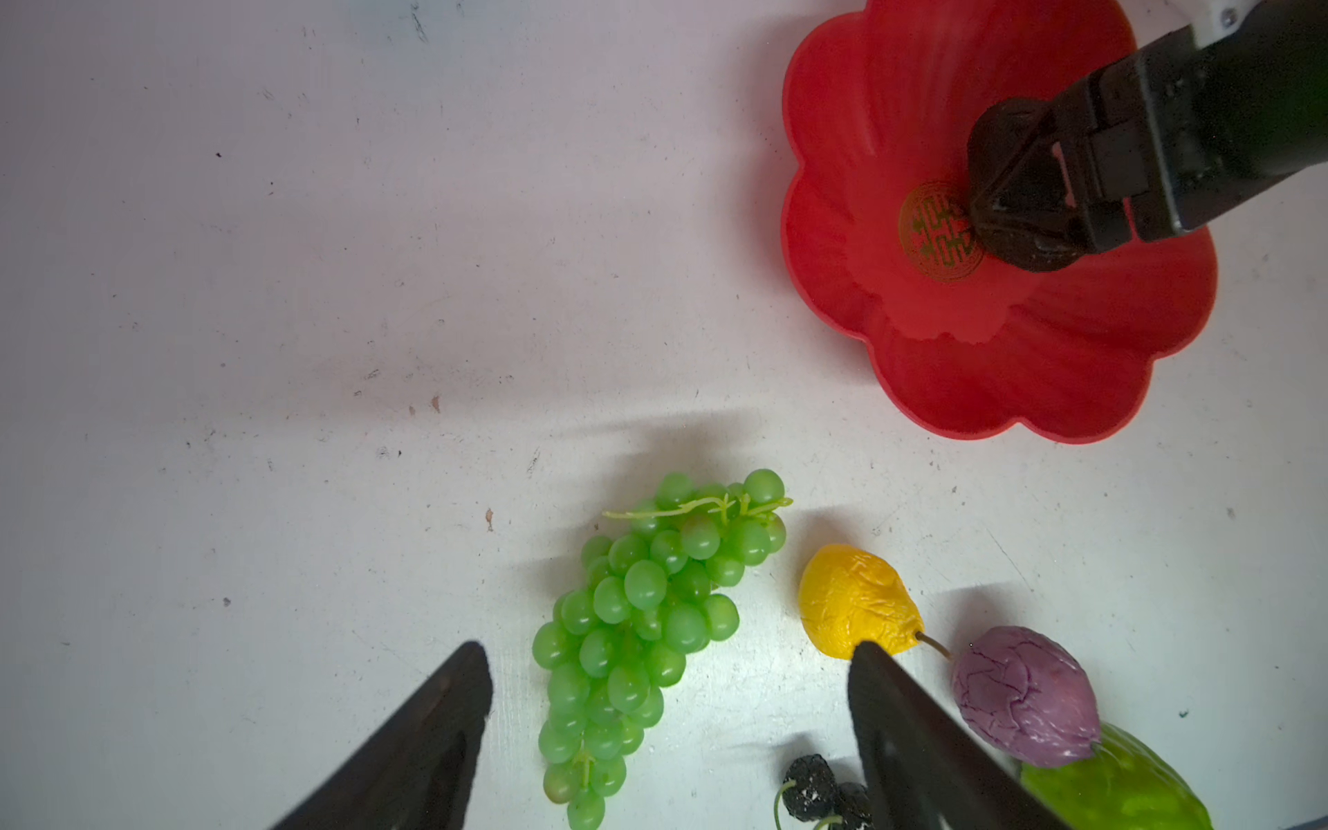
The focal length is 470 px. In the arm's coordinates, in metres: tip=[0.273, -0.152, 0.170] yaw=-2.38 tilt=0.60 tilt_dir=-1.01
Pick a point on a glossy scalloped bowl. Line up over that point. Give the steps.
Glossy scalloped bowl: pixel (998, 347)
Where the gripper would land: (629, 567)
Error right in the image: about 0.227 m
Error up in the image: about 0.105 m
Image right, in the arm's axes = (cos(yaw), sin(yaw)) = (cos(-2.38), sin(-2.38)) = (-0.724, -0.690)
Image up, in the arm's axes = (-sin(yaw), cos(yaw)) = (0.690, -0.724)
Move = error right * image right + error up * image up = 0.227 * (-0.724, -0.690) + 0.105 * (0.690, -0.724) = (-0.092, -0.233) m
Target = tip + move = (0.273, -0.152) + (-0.092, -0.233) = (0.181, -0.385) m
Length of the move = sqrt((-0.092)^2 + (-0.233)^2) = 0.251 m
Lined up already (within 0.02 m)? 0.251 >= 0.02, so no
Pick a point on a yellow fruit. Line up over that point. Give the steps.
Yellow fruit: pixel (855, 603)
Where the gripper would land: (629, 567)
Error right in the image: about 0.107 m
Error up in the image: about -0.021 m
Image right, in the arm's axes = (cos(yaw), sin(yaw)) = (cos(-2.38), sin(-2.38)) = (-0.724, -0.690)
Image up, in the arm's axes = (-sin(yaw), cos(yaw)) = (0.690, -0.724)
Move = error right * image right + error up * image up = 0.107 * (-0.724, -0.690) + (-0.021) * (0.690, -0.724) = (-0.092, -0.059) m
Target = tip + move = (0.273, -0.152) + (-0.092, -0.059) = (0.181, -0.211) m
Length of the move = sqrt((-0.092)^2 + (-0.059)^2) = 0.109 m
Lined up already (within 0.02 m)? 0.109 >= 0.02, so no
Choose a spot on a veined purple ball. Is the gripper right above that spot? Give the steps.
Veined purple ball: pixel (1021, 687)
Where the gripper would land: (629, 567)
Error right in the image: about 0.193 m
Error up in the image: about -0.063 m
Image right, in the arm's axes = (cos(yaw), sin(yaw)) = (cos(-2.38), sin(-2.38)) = (-0.724, -0.690)
Image up, in the arm's axes = (-sin(yaw), cos(yaw)) = (0.690, -0.724)
Move = error right * image right + error up * image up = 0.193 * (-0.724, -0.690) + (-0.063) * (0.690, -0.724) = (-0.183, -0.088) m
Target = tip + move = (0.273, -0.152) + (-0.183, -0.088) = (0.090, -0.240) m
Length of the move = sqrt((-0.183)^2 + (-0.088)^2) = 0.203 m
Lined up (within 0.02 m)? 0.203 >= 0.02, so no
